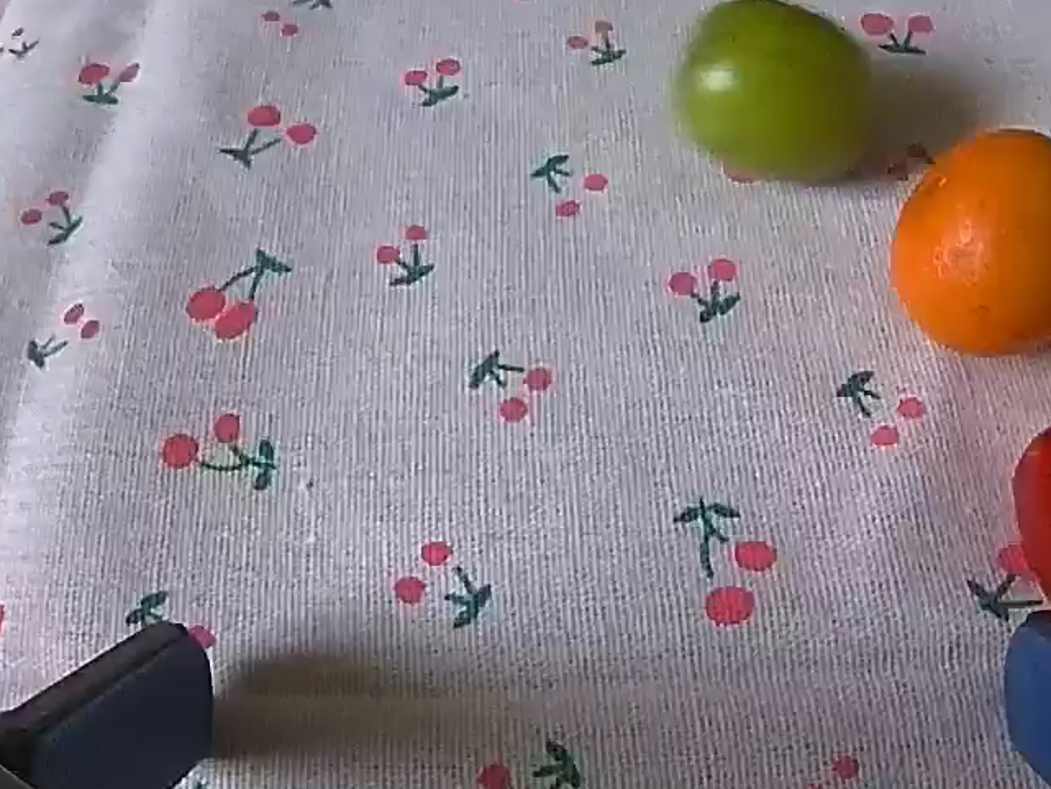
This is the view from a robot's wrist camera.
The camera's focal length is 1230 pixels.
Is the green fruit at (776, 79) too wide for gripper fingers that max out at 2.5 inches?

no

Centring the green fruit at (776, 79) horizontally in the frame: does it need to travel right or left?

left

